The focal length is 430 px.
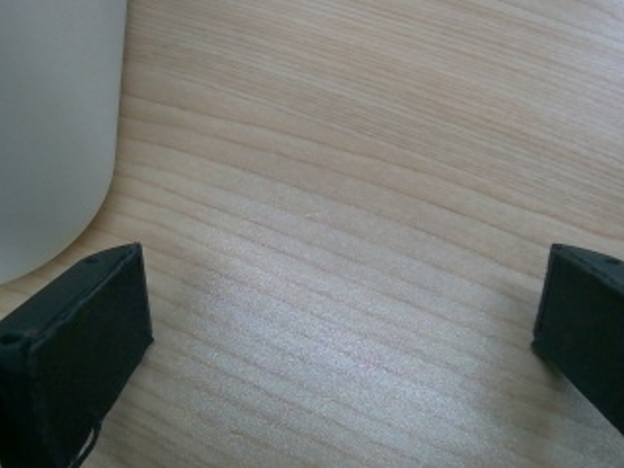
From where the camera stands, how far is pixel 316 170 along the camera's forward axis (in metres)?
0.12

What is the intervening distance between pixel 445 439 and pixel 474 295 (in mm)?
34

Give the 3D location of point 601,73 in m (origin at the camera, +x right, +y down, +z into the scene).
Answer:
(0.094, -0.053, 0.138)

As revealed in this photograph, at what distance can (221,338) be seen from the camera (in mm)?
98

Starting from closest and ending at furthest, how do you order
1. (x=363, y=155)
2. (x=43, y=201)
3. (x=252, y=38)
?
1. (x=43, y=201)
2. (x=363, y=155)
3. (x=252, y=38)

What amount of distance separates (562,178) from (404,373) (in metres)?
0.07

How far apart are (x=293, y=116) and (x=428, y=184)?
45 millimetres

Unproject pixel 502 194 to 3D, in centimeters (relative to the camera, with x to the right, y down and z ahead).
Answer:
(5.2, -1.1, 11.6)

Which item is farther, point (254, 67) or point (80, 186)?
point (254, 67)

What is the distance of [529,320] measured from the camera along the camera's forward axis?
0.332 ft

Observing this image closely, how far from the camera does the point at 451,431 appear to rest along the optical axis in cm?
9.0

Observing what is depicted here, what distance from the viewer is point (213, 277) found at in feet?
0.34

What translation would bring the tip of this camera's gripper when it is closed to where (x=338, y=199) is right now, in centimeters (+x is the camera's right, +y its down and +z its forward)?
(0.0, -1.6, 0.3)

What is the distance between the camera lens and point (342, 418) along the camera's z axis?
91 mm

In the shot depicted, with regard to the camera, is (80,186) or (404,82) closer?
(80,186)

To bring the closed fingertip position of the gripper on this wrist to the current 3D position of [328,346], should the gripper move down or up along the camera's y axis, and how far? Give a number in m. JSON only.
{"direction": "down", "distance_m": 0.019}

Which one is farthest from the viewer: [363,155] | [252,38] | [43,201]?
[252,38]

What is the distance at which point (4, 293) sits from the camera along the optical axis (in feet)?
0.34

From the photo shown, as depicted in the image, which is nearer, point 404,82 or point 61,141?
point 61,141

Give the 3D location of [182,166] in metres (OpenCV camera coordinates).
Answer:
(-0.037, -0.019, 0.120)

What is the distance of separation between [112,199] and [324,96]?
7.0 centimetres

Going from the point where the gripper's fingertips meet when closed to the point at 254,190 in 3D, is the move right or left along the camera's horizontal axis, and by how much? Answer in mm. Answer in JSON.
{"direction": "left", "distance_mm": 23}

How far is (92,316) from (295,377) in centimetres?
4.6

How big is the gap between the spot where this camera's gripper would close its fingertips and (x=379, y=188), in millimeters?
23

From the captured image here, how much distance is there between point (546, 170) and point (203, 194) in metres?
0.10

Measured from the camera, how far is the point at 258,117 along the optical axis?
12.8cm

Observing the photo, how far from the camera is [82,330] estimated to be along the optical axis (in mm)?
63
